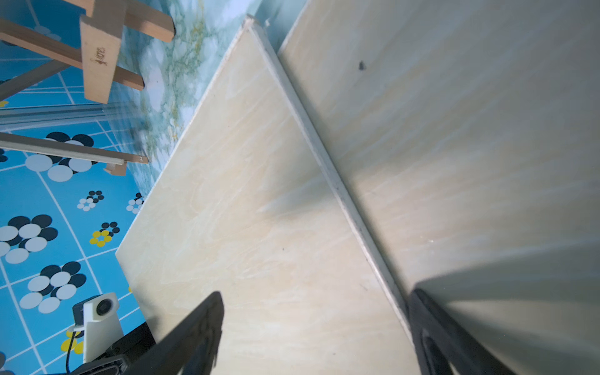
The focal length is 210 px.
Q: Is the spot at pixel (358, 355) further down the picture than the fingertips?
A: Yes.
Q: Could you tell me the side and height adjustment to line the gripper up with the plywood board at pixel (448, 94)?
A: Approximately 4.2 centimeters right and 8.2 centimeters up.
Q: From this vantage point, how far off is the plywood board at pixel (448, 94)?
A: I'd say 6.6 centimeters.
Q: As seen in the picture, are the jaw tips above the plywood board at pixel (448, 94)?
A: No.
